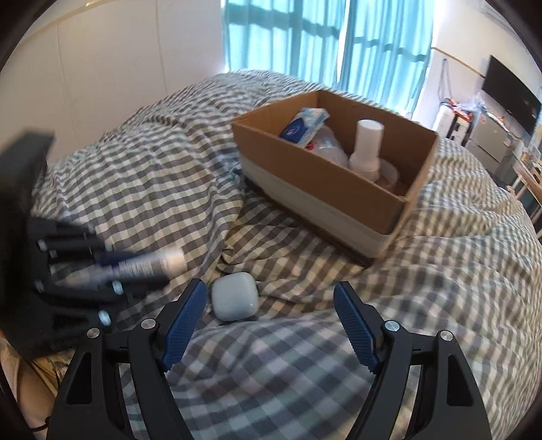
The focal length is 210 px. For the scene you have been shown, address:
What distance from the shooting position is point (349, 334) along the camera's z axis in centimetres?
8.5

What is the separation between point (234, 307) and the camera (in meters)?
0.194

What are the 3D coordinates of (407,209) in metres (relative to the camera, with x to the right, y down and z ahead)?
(0.114, -0.015, 0.149)

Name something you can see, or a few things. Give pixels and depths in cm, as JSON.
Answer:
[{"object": "white bottle", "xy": [368, 146], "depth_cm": 23.7}, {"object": "checked quilt", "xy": [152, 176], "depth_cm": 22.9}, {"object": "blue-and-white packet", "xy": [303, 125], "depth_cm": 27.0}]

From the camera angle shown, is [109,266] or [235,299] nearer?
[109,266]

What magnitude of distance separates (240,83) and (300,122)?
1.120ft

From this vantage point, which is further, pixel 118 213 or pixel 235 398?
pixel 118 213

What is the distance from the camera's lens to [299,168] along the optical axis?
19.4cm

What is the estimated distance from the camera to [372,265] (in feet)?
0.676

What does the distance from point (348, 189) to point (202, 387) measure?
0.185 meters

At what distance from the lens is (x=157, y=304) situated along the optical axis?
0.187 m

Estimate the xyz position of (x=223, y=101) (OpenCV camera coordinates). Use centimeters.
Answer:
(-9.8, -26.0, 36.8)

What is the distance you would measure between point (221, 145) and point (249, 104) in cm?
17.8

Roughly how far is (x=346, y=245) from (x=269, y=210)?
0.111 m

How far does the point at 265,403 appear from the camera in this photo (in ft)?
0.268

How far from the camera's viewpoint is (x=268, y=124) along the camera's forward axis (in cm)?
27.9

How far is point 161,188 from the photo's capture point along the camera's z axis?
23.2 centimetres

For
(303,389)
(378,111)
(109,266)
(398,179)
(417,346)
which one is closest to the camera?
(417,346)
